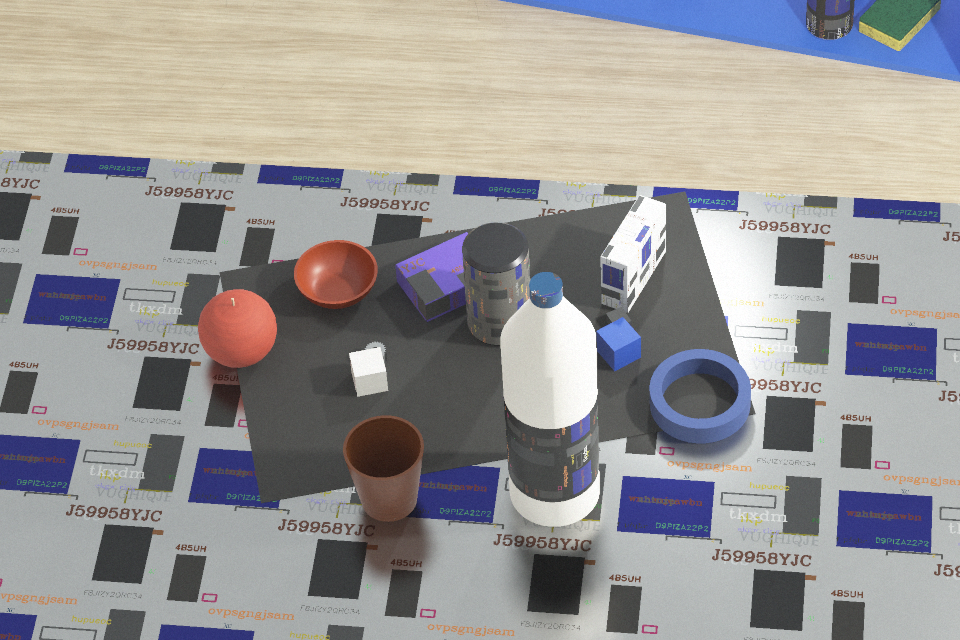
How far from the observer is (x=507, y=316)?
120.81 inches

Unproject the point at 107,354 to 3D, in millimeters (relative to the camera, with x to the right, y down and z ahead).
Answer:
(-380, 35, 3124)

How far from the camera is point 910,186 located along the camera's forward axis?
411.7cm

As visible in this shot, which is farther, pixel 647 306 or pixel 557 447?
pixel 647 306

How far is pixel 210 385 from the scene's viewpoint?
3092 mm

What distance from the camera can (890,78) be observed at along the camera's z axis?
13.930ft

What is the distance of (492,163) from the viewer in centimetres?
417.8

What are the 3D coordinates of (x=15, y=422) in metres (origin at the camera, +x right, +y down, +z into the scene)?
(-0.466, 0.103, 3.073)

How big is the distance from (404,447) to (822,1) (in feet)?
4.852

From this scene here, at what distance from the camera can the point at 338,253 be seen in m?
3.173

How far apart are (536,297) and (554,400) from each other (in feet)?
0.378

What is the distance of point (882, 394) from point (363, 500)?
53.0 centimetres

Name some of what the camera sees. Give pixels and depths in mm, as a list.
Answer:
- box (435, 278): 3130 mm

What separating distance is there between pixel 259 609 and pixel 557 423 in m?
0.343

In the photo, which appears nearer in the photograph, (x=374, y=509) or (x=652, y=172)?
(x=374, y=509)

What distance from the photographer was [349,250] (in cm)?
317.0

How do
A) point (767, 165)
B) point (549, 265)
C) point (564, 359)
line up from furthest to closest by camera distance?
1. point (767, 165)
2. point (549, 265)
3. point (564, 359)

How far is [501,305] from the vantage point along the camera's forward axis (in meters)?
3.054
